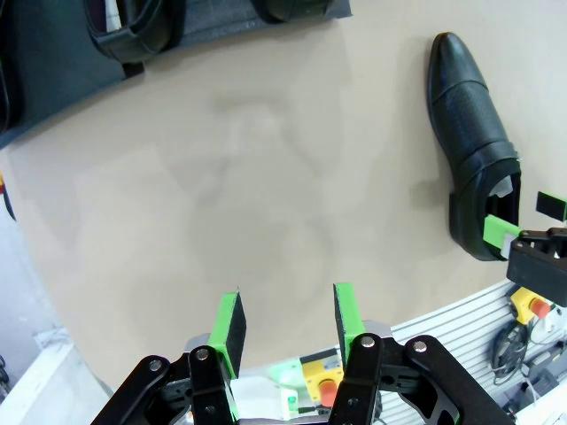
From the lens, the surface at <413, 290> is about 0.412 m away.
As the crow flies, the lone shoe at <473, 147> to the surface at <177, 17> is 0.325 m.
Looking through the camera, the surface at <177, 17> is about 0.242 m away.
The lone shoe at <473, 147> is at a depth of 0.301 m.
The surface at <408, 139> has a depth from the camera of 0.358 m.
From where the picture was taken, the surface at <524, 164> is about 0.378 m away.
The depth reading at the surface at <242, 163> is 0.351 m.
